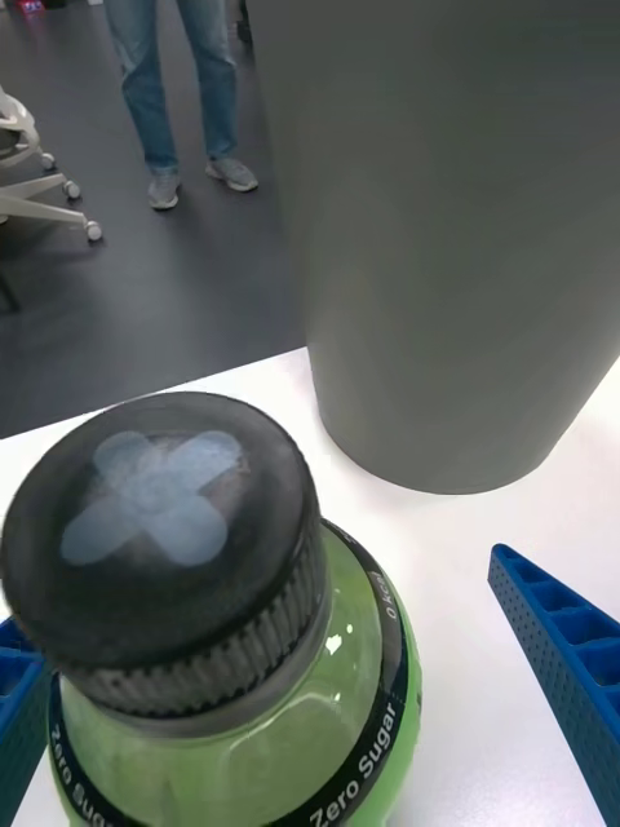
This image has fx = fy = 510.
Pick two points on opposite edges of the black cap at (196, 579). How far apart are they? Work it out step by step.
Actual span ≈ 3.3 cm
Endpoints: (69, 435), (275, 668)
Span in pixels = √((275 − 69)² + (668 − 435)²) = 311 px
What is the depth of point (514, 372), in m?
0.206
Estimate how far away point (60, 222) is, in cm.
199.9
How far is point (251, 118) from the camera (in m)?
2.678
